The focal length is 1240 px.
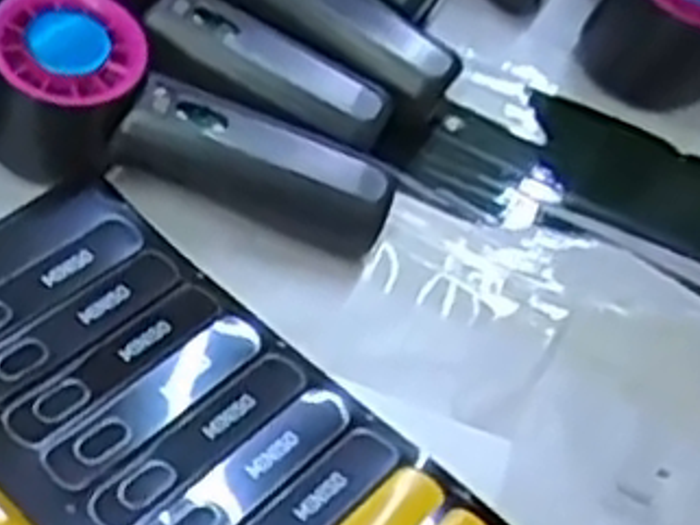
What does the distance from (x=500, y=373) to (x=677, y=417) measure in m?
0.064

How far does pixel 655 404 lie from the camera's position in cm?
45.8

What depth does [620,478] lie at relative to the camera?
1.420 feet

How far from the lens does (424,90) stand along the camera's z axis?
500 millimetres

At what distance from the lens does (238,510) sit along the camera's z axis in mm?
380

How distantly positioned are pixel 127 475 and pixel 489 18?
28.1 centimetres

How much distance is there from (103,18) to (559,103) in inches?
8.14

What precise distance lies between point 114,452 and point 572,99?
0.271 m

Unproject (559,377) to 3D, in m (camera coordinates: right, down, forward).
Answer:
(0.071, 0.040, 0.451)

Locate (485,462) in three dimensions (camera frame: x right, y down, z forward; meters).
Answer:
(0.042, 0.065, 0.415)

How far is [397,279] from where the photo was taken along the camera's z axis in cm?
47.5

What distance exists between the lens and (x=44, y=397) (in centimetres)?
38.5

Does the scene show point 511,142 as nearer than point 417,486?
No

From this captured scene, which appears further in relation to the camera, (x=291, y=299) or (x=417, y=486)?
(x=291, y=299)

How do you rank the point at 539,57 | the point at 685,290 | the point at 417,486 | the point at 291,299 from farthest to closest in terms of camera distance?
the point at 539,57 > the point at 685,290 > the point at 291,299 > the point at 417,486

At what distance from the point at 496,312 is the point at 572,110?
0.123 m

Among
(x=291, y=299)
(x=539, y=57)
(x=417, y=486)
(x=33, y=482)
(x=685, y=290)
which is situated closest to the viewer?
(x=33, y=482)

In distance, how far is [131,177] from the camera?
44.6 centimetres

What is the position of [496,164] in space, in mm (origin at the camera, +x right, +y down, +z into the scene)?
(57, -39, 518)

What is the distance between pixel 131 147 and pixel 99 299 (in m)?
0.061

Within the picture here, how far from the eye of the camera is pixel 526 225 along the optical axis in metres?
0.495

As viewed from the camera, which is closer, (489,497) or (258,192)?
(489,497)

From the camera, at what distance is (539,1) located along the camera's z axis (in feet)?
1.885
